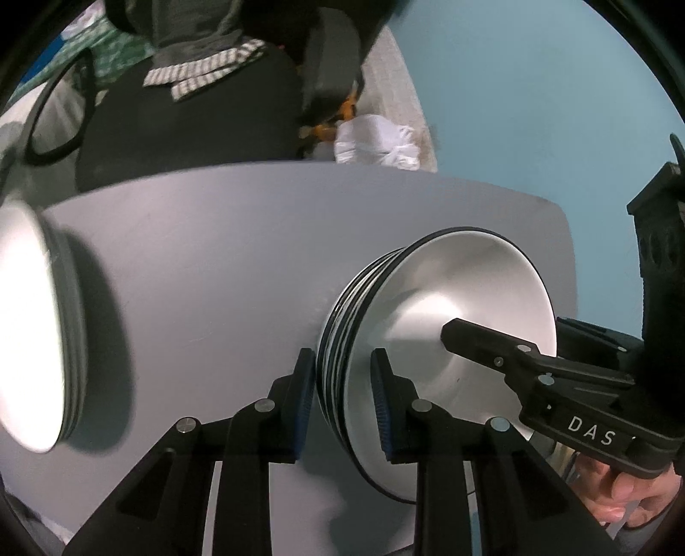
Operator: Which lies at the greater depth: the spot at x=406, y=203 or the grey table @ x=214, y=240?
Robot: spot at x=406, y=203
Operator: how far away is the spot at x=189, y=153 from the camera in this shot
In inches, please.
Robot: 13.9
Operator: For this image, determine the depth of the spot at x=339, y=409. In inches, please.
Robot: 3.5
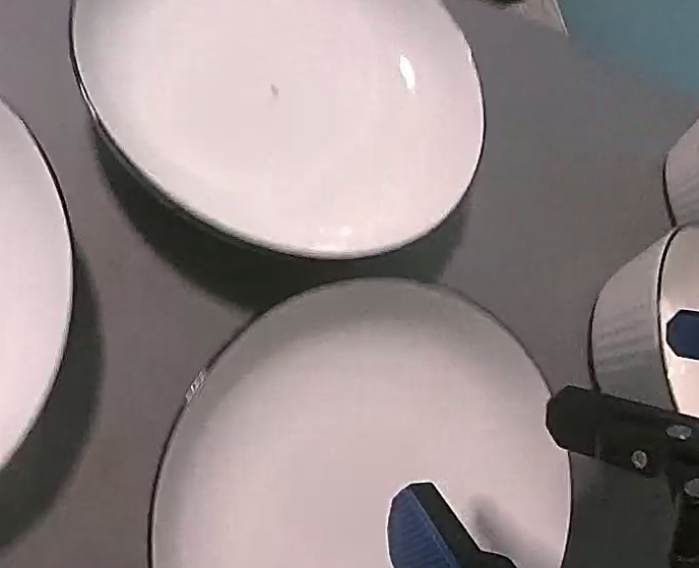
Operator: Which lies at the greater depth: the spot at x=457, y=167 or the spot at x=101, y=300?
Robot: spot at x=457, y=167
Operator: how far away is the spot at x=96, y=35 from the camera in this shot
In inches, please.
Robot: 7.9
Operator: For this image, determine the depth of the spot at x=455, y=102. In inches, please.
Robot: 10.0
